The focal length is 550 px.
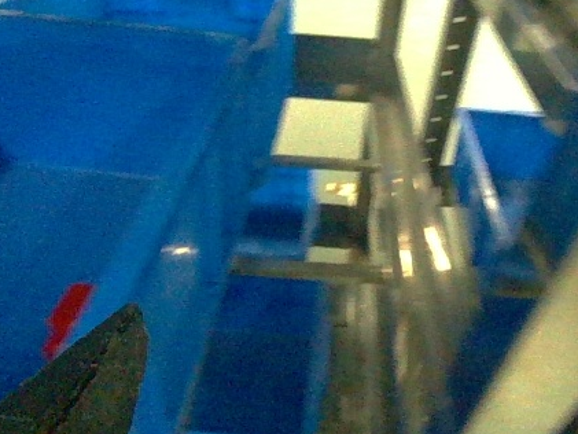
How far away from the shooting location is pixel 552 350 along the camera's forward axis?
0.177 meters

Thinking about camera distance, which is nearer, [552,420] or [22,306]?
[552,420]

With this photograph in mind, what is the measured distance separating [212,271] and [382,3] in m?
0.590

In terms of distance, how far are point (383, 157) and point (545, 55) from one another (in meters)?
0.301

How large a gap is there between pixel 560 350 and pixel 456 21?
0.726 metres

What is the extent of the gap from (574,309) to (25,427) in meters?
0.148

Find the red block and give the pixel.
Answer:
(67,319)

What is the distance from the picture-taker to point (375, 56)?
2.970 feet

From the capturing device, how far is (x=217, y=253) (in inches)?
17.18

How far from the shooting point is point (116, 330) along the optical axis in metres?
0.089

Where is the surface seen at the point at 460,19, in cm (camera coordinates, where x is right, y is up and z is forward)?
(25.4, 29.2, 79.6)

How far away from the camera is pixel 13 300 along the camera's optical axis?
456 millimetres

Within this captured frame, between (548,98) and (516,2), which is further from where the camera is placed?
(516,2)

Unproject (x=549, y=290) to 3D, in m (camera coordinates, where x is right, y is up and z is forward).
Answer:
(0.077, -0.022, 0.158)

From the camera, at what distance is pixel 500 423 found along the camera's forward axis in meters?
0.217

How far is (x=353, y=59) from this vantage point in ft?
3.019

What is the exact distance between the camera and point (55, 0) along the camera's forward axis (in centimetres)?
71.1

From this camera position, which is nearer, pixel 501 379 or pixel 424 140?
pixel 501 379
